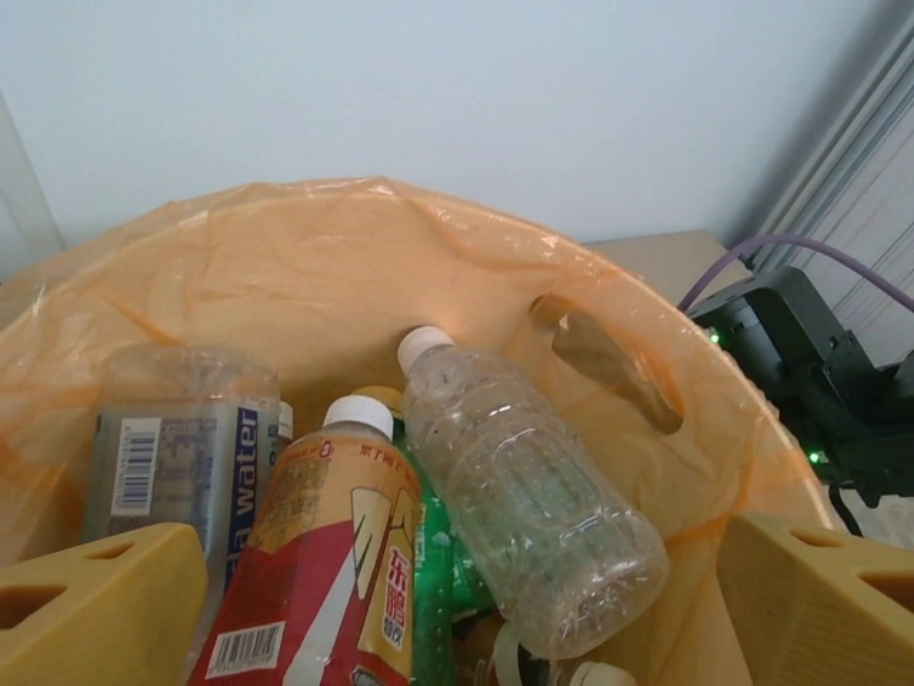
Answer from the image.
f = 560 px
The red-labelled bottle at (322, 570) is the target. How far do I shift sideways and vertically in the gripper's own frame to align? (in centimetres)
4.0 to the left and 6.3 down
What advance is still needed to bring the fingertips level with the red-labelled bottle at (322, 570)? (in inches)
1.9
